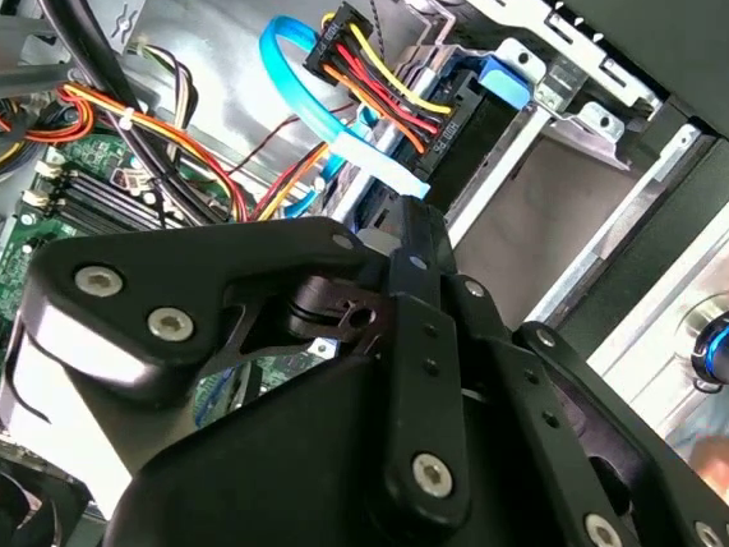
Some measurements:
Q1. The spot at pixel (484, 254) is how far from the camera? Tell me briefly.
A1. The spot at pixel (484, 254) has a depth from the camera of 12.0 inches.

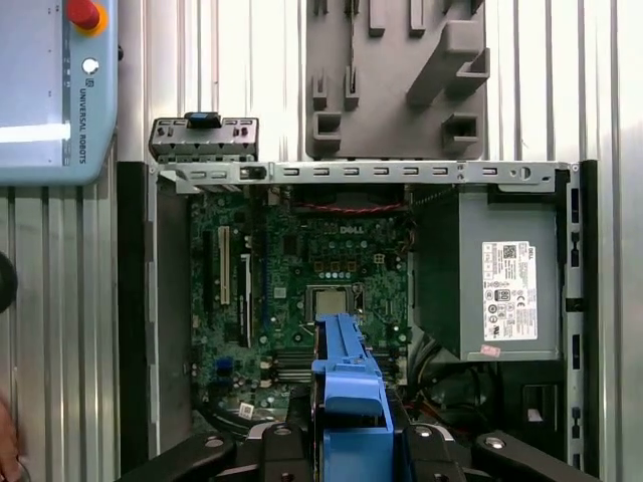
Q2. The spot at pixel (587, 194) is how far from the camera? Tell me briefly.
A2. The spot at pixel (587, 194) has a depth from the camera of 11.7 inches.

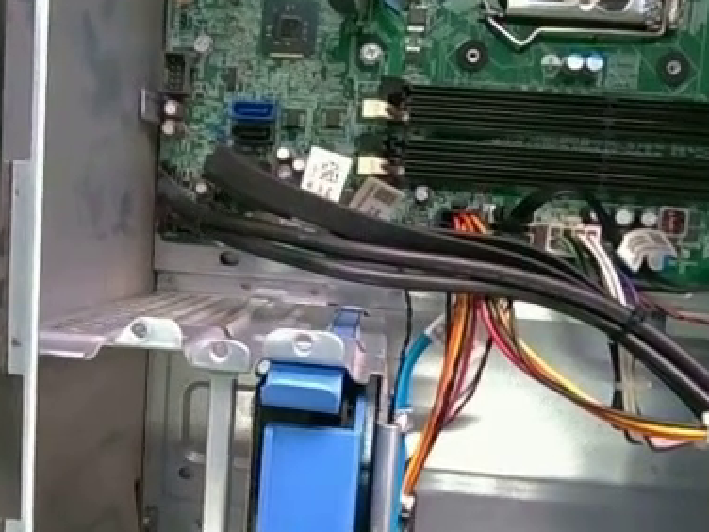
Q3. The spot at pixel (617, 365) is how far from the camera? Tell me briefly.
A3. The spot at pixel (617, 365) has a depth from the camera of 9.8 inches.

